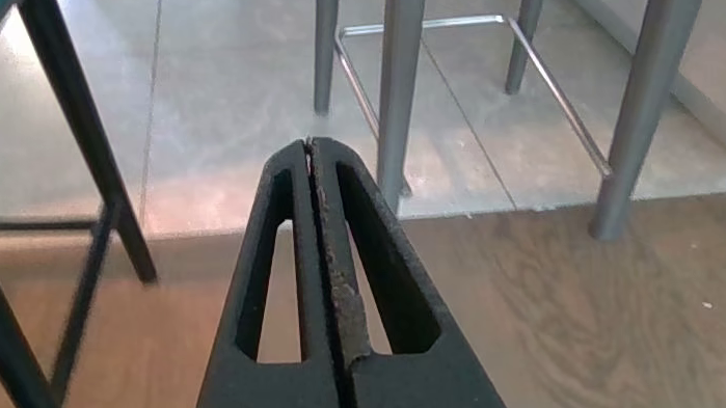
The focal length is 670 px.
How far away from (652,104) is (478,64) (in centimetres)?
57.8

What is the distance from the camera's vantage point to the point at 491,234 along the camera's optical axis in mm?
1084

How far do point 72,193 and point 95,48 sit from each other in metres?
0.514

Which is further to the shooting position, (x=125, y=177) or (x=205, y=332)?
(x=125, y=177)

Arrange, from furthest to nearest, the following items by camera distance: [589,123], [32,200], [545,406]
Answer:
1. [589,123]
2. [32,200]
3. [545,406]

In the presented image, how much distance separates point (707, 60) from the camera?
121.1cm

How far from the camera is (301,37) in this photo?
5.014 ft

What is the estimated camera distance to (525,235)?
3.574ft

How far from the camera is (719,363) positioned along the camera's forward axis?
93.7 centimetres

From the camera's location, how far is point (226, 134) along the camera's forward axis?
1235mm

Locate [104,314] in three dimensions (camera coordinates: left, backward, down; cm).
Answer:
(36.7, -91.0, 15.7)

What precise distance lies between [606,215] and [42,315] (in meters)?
0.834

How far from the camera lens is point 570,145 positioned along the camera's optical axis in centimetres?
127.2

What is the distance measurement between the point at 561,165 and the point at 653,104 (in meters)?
0.304

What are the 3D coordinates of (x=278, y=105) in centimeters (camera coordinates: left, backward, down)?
(17.0, -131.7, -19.6)

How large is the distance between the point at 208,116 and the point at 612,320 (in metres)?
0.777

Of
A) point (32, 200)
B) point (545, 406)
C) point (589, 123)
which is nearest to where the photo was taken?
point (545, 406)

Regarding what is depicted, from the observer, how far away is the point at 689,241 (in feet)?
3.616

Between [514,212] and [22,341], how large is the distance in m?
0.803

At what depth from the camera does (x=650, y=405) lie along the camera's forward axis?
880 mm

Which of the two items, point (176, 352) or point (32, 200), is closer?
point (176, 352)

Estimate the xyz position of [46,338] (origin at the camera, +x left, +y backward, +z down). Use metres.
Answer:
(0.434, -0.868, 0.187)
